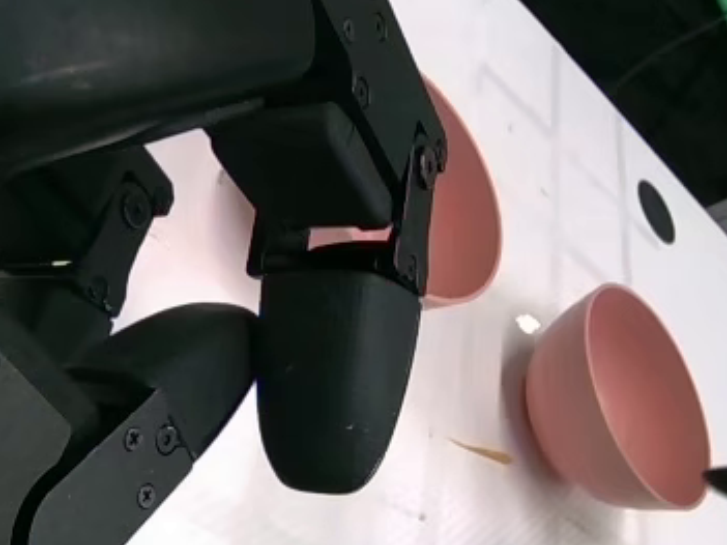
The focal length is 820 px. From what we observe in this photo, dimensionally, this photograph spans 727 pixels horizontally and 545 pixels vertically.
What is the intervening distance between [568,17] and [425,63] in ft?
1.607

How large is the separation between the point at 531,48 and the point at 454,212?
0.304 metres

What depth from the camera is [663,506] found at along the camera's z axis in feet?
1.268

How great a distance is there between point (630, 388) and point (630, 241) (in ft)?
0.578

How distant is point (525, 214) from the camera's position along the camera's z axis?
52.6 centimetres

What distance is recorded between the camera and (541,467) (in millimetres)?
431

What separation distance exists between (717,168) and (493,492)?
32.88 inches

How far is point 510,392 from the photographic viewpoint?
1.429 feet

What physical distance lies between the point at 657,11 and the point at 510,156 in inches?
19.11

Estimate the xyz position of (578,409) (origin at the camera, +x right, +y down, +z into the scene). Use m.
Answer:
(0.101, 0.065, 0.391)

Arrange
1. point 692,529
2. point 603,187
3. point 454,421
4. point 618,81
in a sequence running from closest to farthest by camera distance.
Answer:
1. point 454,421
2. point 692,529
3. point 603,187
4. point 618,81

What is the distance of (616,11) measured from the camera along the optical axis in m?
0.919

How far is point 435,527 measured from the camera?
35.2 cm

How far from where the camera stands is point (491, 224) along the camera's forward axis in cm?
37.5

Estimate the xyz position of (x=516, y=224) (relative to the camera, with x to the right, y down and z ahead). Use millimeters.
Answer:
(94, -29, 511)

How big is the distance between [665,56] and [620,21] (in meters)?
0.077

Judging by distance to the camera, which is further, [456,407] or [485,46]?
[485,46]

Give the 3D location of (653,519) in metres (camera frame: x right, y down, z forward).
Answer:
(0.174, 0.149, 0.496)

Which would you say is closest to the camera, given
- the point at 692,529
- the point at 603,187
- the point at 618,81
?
the point at 692,529

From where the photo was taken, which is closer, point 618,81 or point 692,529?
point 692,529

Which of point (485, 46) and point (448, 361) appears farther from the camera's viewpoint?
point (485, 46)

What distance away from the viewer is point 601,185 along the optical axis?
0.635 meters

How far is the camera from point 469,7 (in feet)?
1.911
